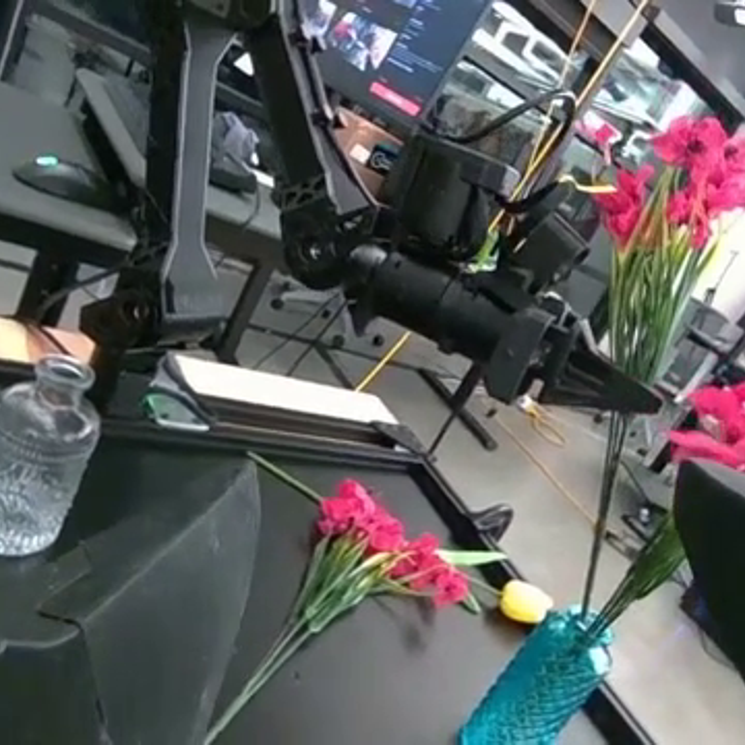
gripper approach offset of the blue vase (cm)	26.0
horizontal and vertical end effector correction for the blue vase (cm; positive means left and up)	-8.0, -30.3
